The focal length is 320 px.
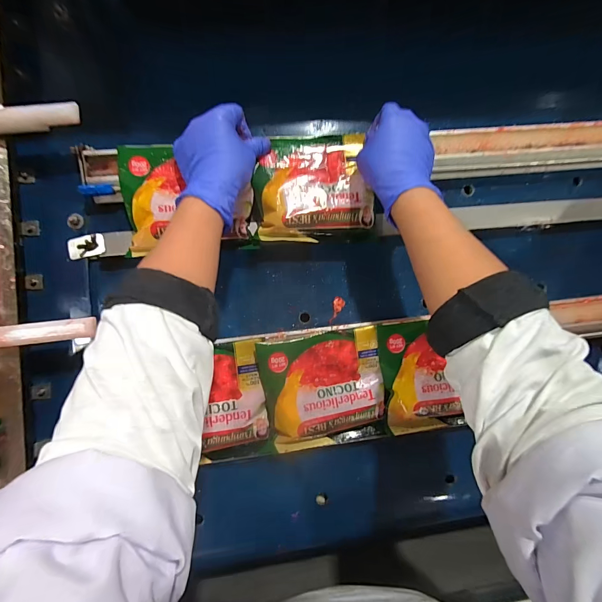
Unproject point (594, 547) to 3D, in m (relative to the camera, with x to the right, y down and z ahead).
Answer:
(0.142, 0.119, 0.156)

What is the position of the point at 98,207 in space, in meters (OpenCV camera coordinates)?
(-0.240, -0.111, 0.385)

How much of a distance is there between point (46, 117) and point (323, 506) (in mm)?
535

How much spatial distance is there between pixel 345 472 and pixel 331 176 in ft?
1.173

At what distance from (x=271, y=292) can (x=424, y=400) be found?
8.75 inches

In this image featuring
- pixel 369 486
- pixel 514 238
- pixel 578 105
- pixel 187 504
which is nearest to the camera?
pixel 187 504

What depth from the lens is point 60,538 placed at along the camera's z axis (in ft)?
0.469

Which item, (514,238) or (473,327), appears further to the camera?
(514,238)

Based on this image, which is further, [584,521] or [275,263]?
[275,263]

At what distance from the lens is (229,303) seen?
39.0 cm

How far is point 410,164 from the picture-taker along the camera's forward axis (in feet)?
1.055

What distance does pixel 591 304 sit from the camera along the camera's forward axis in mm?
411

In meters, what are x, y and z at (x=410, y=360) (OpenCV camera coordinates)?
(0.130, 0.070, 0.385)

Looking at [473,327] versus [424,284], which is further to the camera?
[424,284]

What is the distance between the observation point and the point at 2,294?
342mm

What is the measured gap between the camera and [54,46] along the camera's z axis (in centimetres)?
40.7

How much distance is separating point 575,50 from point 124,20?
1160 millimetres

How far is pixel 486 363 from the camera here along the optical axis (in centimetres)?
23.1

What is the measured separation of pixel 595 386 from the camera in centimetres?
20.8

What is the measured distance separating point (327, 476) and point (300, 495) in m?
0.038

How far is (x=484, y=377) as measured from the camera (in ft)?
0.758

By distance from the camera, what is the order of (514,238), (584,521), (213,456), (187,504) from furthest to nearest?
(514,238) > (213,456) > (187,504) > (584,521)

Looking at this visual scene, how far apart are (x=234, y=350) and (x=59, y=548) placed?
0.767 ft
